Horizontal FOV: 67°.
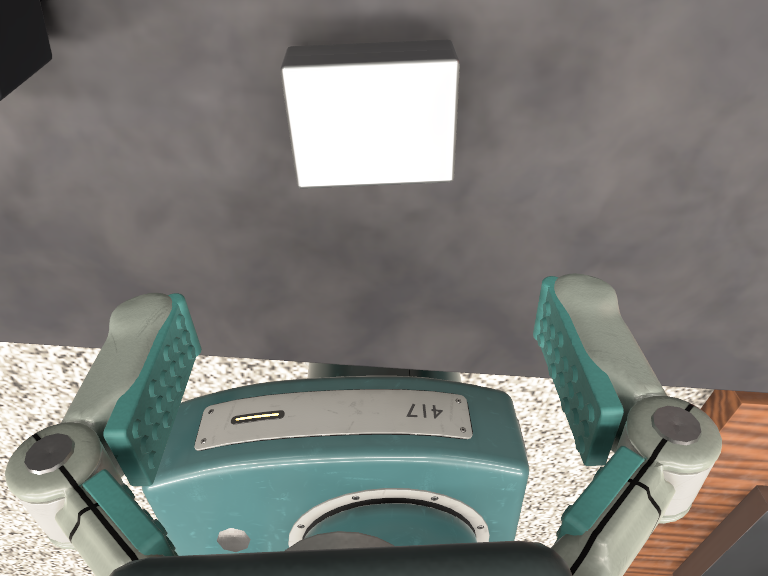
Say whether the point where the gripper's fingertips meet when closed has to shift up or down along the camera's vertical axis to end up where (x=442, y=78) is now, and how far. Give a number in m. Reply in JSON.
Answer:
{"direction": "up", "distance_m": 0.077}

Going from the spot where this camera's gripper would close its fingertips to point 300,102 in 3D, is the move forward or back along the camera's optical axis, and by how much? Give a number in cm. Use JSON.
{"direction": "forward", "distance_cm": 8.6}

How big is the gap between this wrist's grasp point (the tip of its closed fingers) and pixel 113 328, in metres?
0.048

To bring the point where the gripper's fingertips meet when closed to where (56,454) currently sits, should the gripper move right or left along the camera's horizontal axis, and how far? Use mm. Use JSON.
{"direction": "left", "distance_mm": 44}

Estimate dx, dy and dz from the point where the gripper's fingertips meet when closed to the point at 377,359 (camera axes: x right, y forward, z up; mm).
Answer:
(0, 205, -35)

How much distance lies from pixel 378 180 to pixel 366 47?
4.8 cm

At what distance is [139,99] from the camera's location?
22.8 cm

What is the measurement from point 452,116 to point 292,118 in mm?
58

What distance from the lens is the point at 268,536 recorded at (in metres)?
0.474

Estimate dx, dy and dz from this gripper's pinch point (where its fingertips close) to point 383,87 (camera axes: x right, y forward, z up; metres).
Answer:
(0.004, 0.084, 0.075)

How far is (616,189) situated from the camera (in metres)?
0.260

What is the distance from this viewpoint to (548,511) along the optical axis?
207.1 centimetres

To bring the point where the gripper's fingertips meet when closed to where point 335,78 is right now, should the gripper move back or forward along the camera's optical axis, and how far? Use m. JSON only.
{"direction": "forward", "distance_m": 0.081}

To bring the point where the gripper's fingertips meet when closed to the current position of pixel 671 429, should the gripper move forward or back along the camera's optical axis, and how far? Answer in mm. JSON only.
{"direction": "back", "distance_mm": 36}

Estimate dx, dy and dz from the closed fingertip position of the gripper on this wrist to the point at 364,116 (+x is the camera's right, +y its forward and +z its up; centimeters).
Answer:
(-0.3, 9.0, 6.6)

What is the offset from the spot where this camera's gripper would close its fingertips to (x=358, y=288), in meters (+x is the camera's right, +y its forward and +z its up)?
(-0.009, 0.172, 0.004)

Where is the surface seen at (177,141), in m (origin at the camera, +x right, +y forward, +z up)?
(-0.085, 0.240, 0.060)

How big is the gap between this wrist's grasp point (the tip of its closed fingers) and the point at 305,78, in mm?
114

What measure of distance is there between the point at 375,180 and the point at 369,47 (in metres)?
0.048

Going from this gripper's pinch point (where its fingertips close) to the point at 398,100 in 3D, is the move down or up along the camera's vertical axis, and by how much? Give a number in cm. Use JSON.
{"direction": "up", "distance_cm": 7.1}
